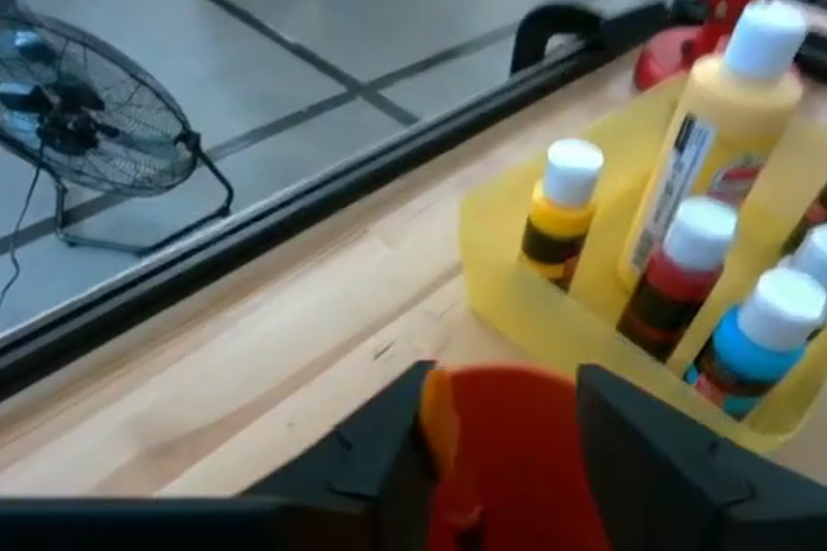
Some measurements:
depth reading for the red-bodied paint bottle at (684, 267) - 24 centimeters
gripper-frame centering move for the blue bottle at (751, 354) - 11 centimeters to the right / 4 centimeters down
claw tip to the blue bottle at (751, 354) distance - 16 centimeters
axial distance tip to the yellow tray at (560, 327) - 15 centimeters
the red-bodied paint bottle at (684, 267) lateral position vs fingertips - 9 centimeters to the right
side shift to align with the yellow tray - 4 centimeters to the right
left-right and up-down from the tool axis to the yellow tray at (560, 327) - 4 centimeters to the right / 5 centimeters down
